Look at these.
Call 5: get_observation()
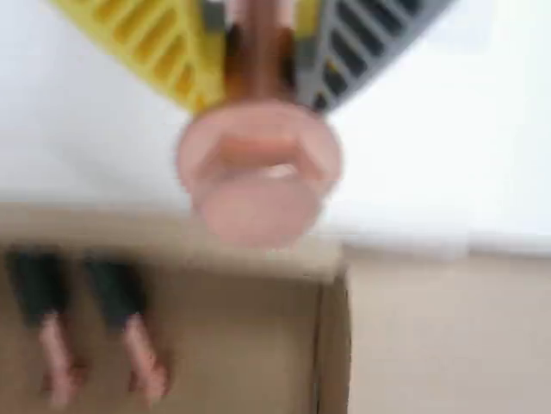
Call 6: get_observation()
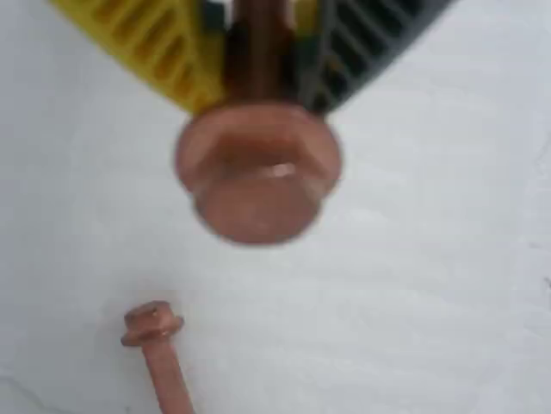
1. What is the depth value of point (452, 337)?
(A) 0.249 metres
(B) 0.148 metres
(A)
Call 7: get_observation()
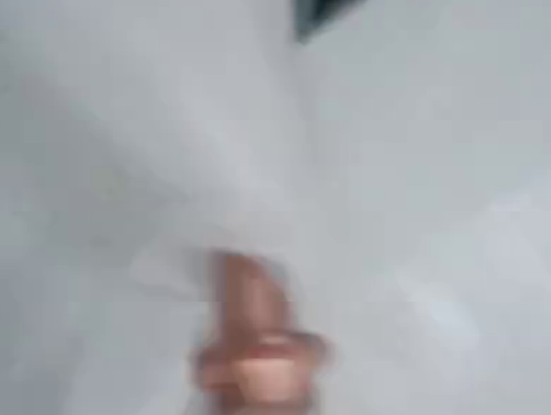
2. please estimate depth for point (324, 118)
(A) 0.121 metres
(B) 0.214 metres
(B)
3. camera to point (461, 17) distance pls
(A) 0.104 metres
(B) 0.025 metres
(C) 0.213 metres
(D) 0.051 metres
(C)
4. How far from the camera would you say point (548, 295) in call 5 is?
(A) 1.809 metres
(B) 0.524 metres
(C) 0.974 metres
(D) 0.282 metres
(D)
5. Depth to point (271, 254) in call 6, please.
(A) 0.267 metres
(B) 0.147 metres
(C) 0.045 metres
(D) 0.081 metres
(A)
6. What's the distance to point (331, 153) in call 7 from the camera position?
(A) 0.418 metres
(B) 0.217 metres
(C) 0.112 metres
(B)
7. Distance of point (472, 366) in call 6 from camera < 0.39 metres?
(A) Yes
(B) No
(A)
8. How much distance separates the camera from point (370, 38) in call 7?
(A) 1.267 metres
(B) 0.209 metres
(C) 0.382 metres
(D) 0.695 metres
(B)
